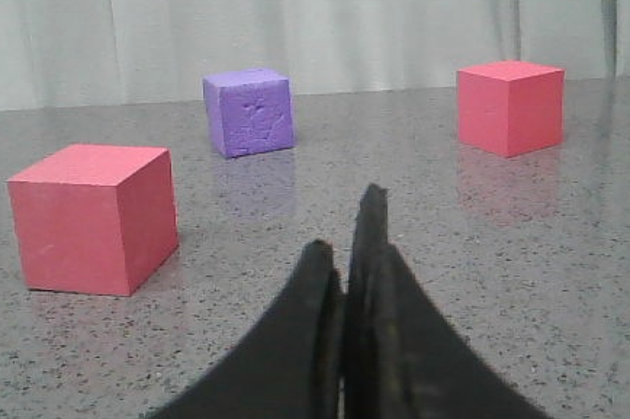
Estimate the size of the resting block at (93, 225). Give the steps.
Real span ≈ 8.4 cm
Opposite edges: (87, 146), (99, 293)
Apparent span = √((99 − 87)² + (293 − 146)²) = 147 px
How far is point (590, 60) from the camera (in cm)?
80.0
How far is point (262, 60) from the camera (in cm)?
78.8
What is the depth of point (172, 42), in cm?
77.8
